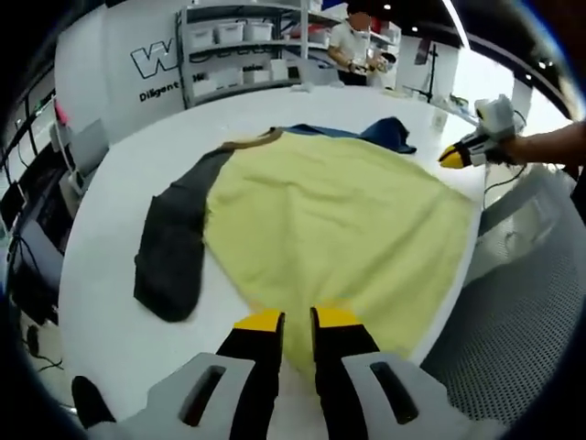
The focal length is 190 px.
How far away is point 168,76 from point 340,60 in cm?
200.9

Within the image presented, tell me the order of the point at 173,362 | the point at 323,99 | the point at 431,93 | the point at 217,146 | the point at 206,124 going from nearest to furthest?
the point at 173,362, the point at 217,146, the point at 206,124, the point at 323,99, the point at 431,93

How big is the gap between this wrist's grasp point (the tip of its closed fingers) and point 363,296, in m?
0.066

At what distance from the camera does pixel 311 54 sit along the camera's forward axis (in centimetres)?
243.2

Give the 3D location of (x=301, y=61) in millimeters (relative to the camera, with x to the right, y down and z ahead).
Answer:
(60, -1845, 1724)

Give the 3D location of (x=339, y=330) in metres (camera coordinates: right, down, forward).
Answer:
(0.020, 0.053, 0.081)

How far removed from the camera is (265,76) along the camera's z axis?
1.940 meters

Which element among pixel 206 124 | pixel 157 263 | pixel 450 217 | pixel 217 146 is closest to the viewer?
pixel 157 263

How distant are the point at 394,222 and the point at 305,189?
0.119 m

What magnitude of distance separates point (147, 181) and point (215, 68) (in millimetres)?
2595

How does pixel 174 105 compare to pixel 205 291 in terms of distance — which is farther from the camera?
pixel 174 105

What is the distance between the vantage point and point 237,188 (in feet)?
0.825

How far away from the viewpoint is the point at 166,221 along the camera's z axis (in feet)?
0.661

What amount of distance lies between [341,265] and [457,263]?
146mm

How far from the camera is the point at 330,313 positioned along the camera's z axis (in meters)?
0.095

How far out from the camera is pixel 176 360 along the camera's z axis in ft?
0.345

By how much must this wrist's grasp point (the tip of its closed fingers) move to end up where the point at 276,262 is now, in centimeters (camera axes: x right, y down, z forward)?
(-1.5, -1.1, 5.0)

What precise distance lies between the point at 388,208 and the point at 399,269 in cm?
8.9

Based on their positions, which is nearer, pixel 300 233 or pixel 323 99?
pixel 300 233

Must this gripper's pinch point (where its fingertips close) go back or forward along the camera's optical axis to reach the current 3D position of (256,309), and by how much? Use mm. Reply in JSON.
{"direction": "forward", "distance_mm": 21}

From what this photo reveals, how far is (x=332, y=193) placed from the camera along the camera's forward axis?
24.4cm

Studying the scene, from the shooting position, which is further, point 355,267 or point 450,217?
point 450,217

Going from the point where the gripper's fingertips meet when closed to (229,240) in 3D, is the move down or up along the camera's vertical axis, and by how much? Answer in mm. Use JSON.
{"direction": "up", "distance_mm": 29}

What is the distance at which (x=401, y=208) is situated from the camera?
228 millimetres

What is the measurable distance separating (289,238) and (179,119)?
2.614 feet

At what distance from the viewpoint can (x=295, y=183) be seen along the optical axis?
257mm

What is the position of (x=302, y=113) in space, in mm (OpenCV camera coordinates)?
(19, -332, 543)
